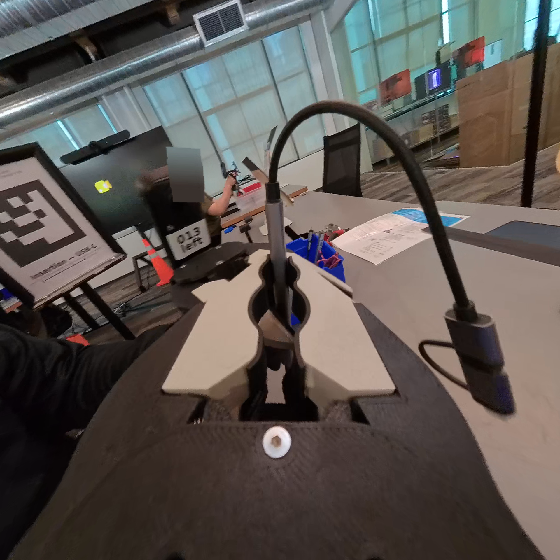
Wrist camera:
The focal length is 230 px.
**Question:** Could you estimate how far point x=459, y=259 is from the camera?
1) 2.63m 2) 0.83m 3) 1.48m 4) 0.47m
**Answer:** 4

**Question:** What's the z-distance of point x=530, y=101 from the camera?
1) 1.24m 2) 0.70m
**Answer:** 1

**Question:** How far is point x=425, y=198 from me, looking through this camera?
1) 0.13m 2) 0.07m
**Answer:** 2

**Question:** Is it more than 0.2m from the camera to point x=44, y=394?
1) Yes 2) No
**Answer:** 1

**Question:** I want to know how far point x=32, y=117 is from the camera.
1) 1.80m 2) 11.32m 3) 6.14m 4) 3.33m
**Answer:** 4

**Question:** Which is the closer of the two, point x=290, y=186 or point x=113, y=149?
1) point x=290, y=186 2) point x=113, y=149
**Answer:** 1

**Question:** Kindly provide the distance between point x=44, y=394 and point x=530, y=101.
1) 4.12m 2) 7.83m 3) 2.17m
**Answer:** 3

